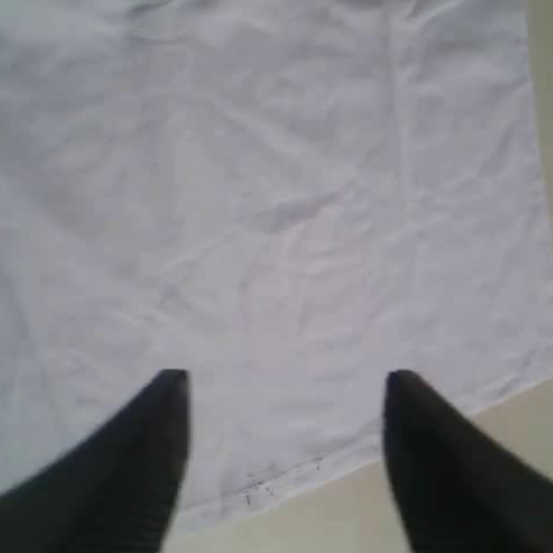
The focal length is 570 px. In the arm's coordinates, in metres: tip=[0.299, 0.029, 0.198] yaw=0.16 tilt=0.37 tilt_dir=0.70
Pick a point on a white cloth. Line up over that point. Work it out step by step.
White cloth: pixel (277, 198)
Spot straight below the gripper: (160, 248)
Gap right in the image ~ 0.068 m
Gap up in the image ~ 0.027 m
Image right, in the arm's axes = (cos(yaw), sin(yaw)) = (cos(0.16), sin(0.16)) = (0.987, 0.159)
Image up, in the arm's axes = (-sin(yaw), cos(yaw)) = (-0.159, 0.987)
Move = gap right * image right + gap up * image up = 0.068 * (0.987, 0.159) + 0.027 * (-0.159, 0.987) = (0.063, 0.037) m
Goal = tip + move = (0.299, 0.029) + (0.063, 0.037) = (0.362, 0.066) m
Length of the move = sqrt(0.063**2 + 0.037**2) = 0.073 m
Lined up to begin with (within 0.02 m)? 0.073 >= 0.02, so no
